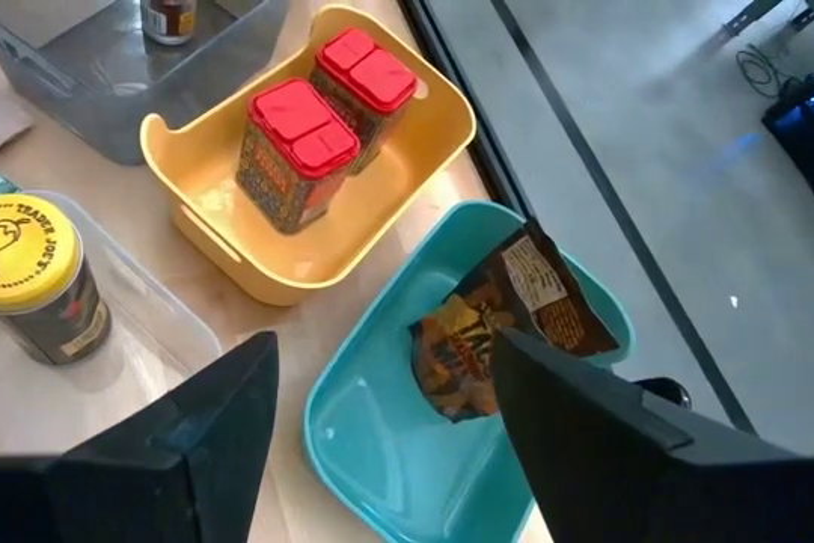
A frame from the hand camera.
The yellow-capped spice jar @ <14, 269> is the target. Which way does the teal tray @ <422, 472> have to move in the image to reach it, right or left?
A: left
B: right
A
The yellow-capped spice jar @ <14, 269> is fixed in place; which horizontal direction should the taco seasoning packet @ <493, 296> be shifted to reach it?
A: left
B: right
A
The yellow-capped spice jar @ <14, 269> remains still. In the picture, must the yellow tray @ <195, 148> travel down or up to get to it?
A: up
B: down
B
